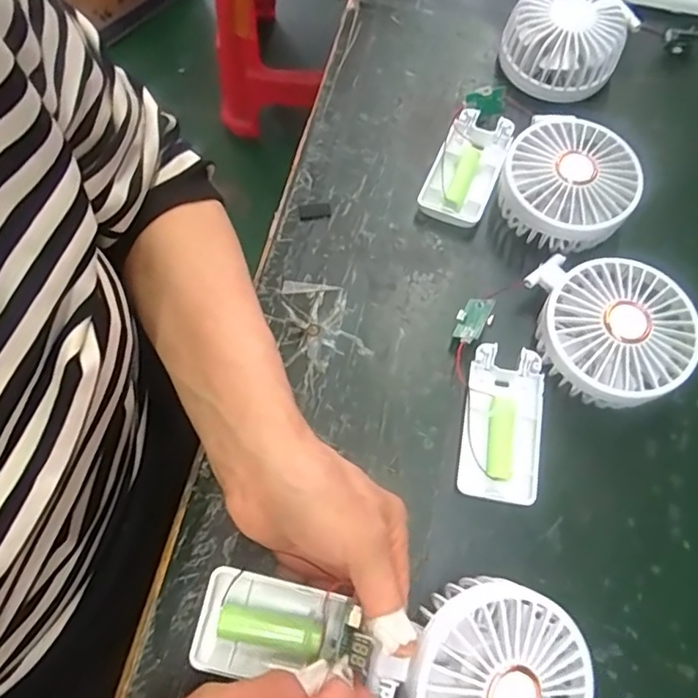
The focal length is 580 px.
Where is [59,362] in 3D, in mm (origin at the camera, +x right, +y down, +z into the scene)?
(-118, 6, 236)

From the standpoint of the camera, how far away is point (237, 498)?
0.266 m

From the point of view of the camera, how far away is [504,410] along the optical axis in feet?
1.133

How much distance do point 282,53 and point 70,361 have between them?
5.160ft

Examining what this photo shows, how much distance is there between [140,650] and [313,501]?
0.154 meters

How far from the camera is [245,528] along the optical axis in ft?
0.899

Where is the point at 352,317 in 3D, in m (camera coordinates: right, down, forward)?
(0.002, -0.021, 0.385)

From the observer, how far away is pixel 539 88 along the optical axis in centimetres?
44.2

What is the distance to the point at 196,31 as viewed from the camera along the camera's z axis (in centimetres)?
161.1

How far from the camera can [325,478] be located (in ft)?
0.829

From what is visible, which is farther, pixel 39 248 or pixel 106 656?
pixel 106 656

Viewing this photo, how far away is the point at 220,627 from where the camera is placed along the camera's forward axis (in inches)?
10.43

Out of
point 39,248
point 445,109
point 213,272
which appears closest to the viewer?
point 39,248

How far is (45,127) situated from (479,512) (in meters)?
0.287

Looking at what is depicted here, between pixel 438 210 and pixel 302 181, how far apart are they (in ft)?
0.334

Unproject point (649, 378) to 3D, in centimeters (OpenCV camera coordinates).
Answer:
(17.1, 1.7, 33.1)

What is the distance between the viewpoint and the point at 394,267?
39.8 centimetres

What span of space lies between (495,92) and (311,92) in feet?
2.741

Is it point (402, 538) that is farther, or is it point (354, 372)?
point (354, 372)

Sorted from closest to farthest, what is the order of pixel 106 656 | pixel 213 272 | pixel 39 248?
pixel 39 248 < pixel 213 272 < pixel 106 656

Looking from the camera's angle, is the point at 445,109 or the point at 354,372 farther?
the point at 445,109

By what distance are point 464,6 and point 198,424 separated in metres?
0.435

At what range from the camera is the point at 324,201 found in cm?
41.7
